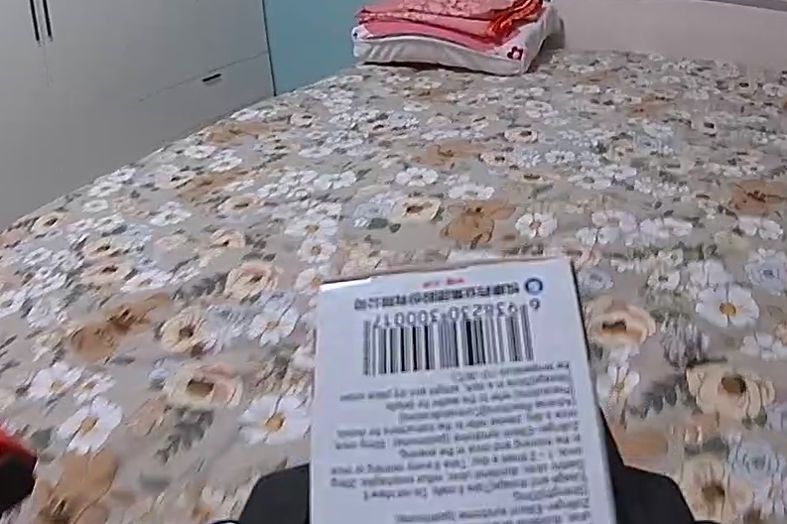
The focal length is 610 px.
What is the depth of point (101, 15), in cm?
181.9
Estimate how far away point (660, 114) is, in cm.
137.1
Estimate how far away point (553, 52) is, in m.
1.952
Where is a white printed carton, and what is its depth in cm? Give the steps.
Position in the image: (461, 430)
Edge pixels: (310, 455), (604, 428)
Size in the image = √((604 - 310)² + (455 - 428)²) = 295 px
Actual size ≈ 4.4 cm
Depth = focal length × actual size / size in the image = 610 × 4.4 / 295 = 9.1 cm
